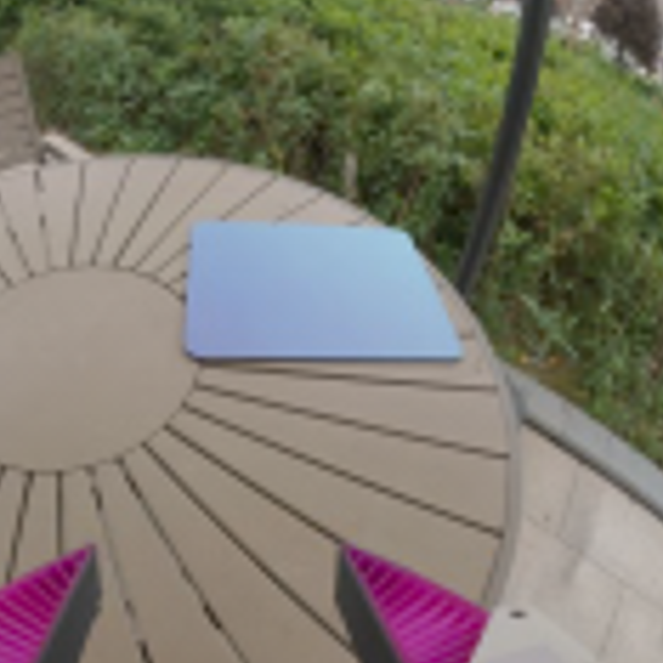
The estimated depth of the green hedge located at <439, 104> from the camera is 151.3cm.
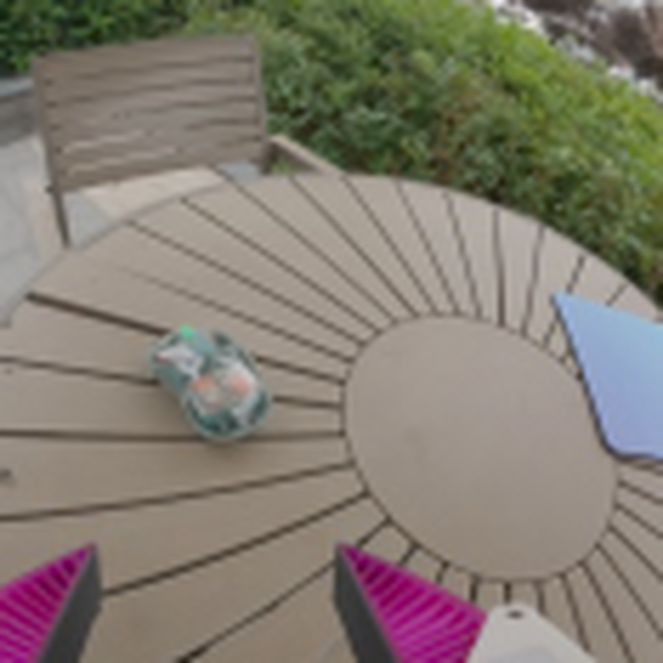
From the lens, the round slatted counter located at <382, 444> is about 32.8cm away.
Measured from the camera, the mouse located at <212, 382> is 30.6cm away.
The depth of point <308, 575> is 24.8cm.
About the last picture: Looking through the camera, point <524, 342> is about 44.3cm away.
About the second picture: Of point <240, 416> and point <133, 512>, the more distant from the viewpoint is point <240, 416>.
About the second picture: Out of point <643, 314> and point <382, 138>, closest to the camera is point <643, 314>.
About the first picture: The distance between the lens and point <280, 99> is 183.8cm.
